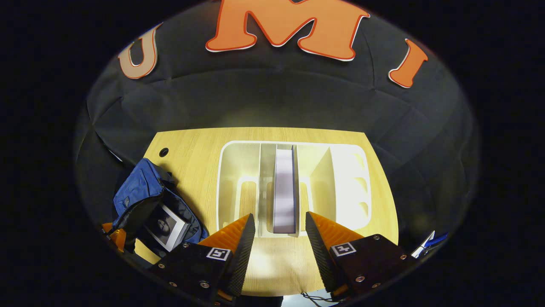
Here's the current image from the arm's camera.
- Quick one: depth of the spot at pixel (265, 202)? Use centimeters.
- 37.4 centimetres
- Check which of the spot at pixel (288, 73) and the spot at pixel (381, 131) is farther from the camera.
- the spot at pixel (381, 131)
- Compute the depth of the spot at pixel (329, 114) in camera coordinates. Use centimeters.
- 47.0 centimetres
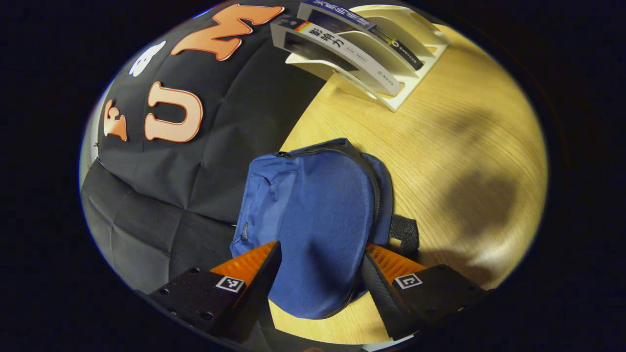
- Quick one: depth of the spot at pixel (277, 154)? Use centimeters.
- 34.4 centimetres
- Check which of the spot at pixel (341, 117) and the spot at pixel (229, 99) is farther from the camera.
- the spot at pixel (229, 99)
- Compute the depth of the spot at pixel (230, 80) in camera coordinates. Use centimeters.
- 39.4 centimetres
